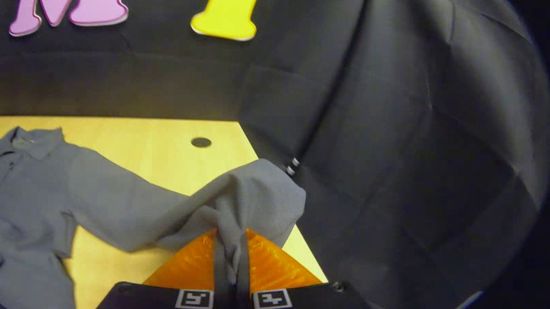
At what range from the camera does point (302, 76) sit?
0.628m

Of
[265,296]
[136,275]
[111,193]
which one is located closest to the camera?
[265,296]

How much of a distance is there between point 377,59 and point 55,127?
954mm

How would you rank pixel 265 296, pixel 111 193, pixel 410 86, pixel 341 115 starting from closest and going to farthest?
pixel 265 296, pixel 111 193, pixel 410 86, pixel 341 115

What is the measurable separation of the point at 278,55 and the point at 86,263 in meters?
0.670

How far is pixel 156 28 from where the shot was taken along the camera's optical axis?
373mm

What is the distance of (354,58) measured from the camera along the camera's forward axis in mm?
568

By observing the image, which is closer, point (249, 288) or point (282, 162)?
point (249, 288)

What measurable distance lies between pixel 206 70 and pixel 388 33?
0.534 meters

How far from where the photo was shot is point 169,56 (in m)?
0.448

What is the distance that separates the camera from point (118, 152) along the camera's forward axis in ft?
1.330

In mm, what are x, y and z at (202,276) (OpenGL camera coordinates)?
(-29, -65, -83)

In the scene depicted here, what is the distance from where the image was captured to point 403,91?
49.1 centimetres

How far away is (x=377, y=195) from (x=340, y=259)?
0.273 meters

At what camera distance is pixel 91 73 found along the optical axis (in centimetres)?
37.9

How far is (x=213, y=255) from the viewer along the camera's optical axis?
10.5cm

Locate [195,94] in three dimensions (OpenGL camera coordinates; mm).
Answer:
(-220, 193, -573)

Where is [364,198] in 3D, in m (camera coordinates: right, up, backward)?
(0.267, -0.147, -0.596)

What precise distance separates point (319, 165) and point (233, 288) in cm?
62.7

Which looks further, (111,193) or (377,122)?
(377,122)

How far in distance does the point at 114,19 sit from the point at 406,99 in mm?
748

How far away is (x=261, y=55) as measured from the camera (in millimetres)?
540

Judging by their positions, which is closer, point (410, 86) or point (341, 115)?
point (410, 86)
